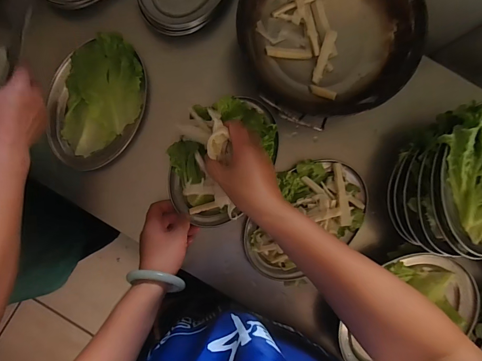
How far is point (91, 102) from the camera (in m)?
0.492
